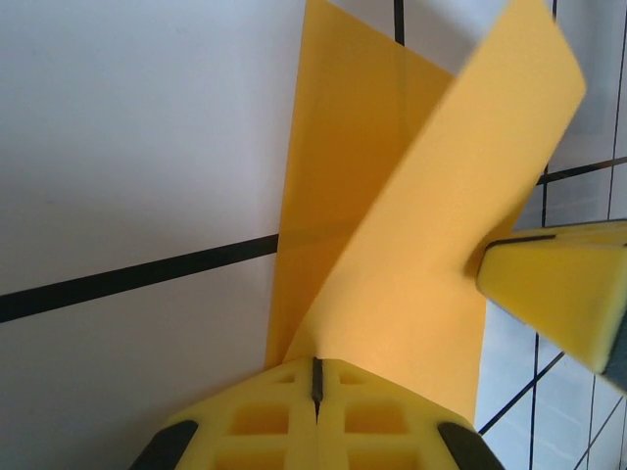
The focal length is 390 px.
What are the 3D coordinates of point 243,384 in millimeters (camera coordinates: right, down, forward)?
(-14, 30, 78)

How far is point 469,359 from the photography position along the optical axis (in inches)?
5.72

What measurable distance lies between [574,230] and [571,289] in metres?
0.037

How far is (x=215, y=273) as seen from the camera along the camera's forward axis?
76mm

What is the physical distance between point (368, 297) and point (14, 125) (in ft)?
0.270

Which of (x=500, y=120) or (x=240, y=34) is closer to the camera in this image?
(x=240, y=34)

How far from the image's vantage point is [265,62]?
3.05 inches

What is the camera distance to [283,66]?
8.0cm

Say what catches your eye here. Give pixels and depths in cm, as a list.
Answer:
- paper [392, 245]: 10.7 cm

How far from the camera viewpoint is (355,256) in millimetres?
99

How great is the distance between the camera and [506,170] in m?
0.143

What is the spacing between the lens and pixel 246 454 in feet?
0.192

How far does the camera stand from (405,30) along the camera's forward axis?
102mm

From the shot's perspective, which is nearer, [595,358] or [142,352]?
[142,352]

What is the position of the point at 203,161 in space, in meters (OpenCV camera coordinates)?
(-0.020, -0.014, 0.072)

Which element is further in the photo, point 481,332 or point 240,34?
point 481,332

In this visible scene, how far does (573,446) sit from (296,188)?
27.8cm
